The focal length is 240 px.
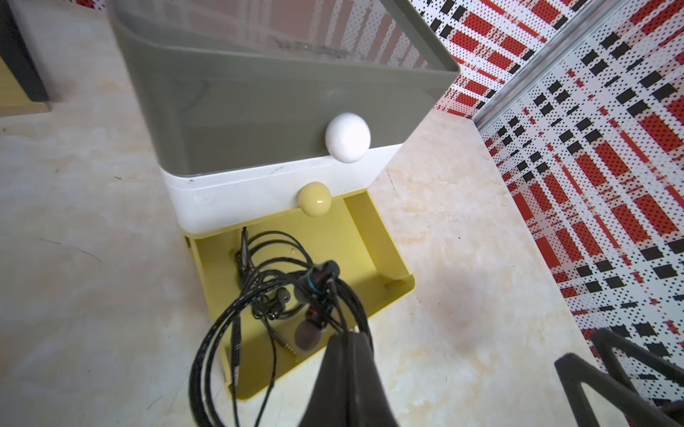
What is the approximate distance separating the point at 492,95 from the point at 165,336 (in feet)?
2.650

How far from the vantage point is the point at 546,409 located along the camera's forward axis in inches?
13.40

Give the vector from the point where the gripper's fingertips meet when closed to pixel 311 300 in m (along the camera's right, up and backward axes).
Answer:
(-0.016, 0.011, -0.019)

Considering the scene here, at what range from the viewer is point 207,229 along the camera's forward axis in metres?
0.188

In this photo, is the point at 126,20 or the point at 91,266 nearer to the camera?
the point at 126,20

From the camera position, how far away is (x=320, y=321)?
0.115 metres

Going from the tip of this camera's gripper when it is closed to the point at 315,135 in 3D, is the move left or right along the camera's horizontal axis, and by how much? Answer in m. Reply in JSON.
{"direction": "left", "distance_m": 0.019}

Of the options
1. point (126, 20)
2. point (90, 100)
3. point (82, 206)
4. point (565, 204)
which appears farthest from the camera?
point (565, 204)

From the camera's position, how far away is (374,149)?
0.208 m

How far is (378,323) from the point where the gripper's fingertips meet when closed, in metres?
0.221

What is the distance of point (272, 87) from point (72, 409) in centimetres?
25.8

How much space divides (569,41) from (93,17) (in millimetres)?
861

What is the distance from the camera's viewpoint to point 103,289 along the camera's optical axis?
0.208m

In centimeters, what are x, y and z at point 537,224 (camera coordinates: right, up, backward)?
(46.8, -3.2, -58.6)

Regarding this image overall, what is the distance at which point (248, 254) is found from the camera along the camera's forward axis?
0.824 ft

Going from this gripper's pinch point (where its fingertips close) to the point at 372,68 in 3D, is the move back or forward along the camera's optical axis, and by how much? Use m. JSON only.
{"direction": "forward", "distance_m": 0.032}

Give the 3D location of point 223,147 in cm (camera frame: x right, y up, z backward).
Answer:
(-6.5, 3.1, -12.7)

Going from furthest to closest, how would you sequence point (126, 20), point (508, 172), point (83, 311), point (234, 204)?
point (508, 172), point (83, 311), point (234, 204), point (126, 20)

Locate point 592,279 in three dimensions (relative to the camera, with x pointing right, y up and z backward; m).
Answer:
(0.511, -0.134, -0.495)

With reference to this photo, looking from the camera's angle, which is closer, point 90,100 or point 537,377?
point 90,100

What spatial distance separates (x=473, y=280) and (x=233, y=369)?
37.0cm

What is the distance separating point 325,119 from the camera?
14.5cm

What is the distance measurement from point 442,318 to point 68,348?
385mm

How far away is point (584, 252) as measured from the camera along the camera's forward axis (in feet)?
1.669

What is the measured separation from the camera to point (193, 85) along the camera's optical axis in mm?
93

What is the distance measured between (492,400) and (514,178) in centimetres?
51.6
